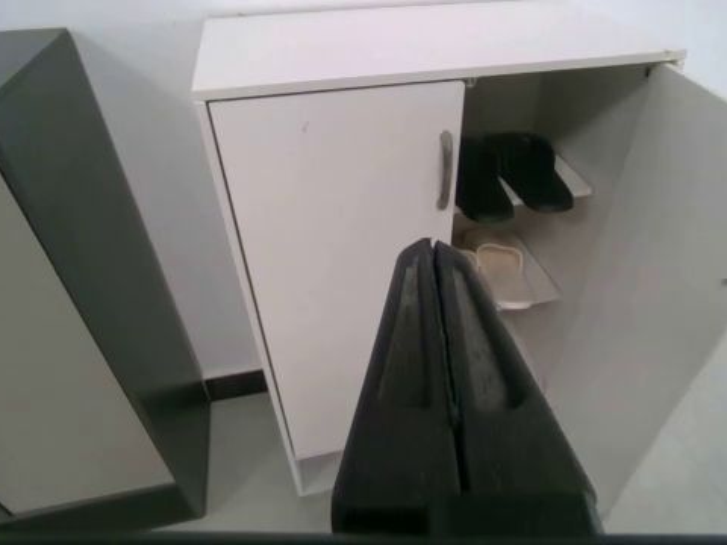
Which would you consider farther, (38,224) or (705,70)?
(705,70)

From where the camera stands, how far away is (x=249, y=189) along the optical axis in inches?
18.29

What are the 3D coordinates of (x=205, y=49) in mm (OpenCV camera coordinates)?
(-153, -217, 497)

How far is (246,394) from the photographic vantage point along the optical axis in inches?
40.45

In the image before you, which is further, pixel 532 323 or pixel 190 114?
pixel 532 323

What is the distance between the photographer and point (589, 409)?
0.74 meters

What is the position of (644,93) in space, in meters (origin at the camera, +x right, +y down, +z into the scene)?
(0.294, -0.188, 0.507)

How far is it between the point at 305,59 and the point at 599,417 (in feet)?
2.09

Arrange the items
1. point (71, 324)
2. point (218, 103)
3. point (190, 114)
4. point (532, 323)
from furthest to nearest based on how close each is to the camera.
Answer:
1. point (532, 323)
2. point (190, 114)
3. point (71, 324)
4. point (218, 103)

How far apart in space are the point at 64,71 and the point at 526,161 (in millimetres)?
551

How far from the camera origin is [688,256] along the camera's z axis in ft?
1.65

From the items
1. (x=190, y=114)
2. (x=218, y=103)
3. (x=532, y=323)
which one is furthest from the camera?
(x=532, y=323)

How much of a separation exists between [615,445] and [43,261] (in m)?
0.74

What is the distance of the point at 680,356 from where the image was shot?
543mm

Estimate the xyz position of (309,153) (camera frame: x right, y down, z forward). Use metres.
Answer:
(-0.047, -0.106, 0.454)

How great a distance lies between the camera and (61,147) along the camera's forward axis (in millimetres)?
526

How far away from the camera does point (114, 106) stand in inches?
25.67

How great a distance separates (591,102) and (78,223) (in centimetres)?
60.3

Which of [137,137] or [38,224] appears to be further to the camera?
[137,137]

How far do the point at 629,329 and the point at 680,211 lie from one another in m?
0.18

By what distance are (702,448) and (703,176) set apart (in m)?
0.74

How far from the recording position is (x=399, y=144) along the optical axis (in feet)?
1.52

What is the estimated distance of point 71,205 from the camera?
1.754 feet
